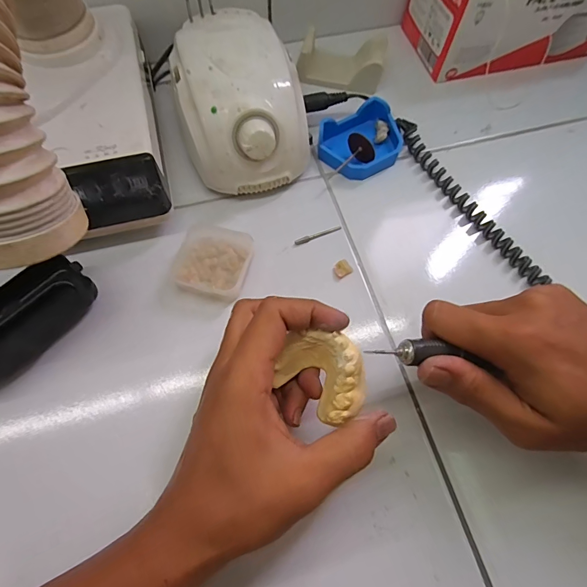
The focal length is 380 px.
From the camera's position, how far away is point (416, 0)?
1.331 feet

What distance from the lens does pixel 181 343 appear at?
12.17 inches

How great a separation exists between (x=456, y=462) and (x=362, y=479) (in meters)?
0.07

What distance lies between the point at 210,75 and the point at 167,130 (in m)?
0.09

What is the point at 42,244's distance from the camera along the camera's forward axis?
0.607ft

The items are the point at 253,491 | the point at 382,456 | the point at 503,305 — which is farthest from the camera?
the point at 382,456

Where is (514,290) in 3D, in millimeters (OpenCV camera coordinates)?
(185, -2, 317)

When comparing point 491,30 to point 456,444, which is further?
point 491,30

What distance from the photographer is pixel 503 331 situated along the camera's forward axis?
0.21 metres

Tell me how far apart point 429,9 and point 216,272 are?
35.1 cm

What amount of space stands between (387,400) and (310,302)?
10.6 cm

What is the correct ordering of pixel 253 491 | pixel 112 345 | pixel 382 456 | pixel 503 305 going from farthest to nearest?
pixel 112 345 → pixel 382 456 → pixel 503 305 → pixel 253 491

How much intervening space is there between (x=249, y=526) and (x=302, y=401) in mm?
85

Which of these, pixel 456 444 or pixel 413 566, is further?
pixel 456 444

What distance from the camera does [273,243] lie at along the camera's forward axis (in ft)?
1.07

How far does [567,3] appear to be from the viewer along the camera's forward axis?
0.36 meters

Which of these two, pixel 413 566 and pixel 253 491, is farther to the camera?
pixel 413 566

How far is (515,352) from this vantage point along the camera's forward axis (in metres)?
0.21

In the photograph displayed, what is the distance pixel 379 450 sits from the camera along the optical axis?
26.3 centimetres

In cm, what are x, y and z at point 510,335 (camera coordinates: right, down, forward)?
(11.9, 2.3, 20.8)

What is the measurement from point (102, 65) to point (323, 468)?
13.53 inches

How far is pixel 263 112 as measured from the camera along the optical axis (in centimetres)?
29.5

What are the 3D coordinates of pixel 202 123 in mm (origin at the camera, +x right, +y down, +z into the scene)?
(-72, -134, 299)
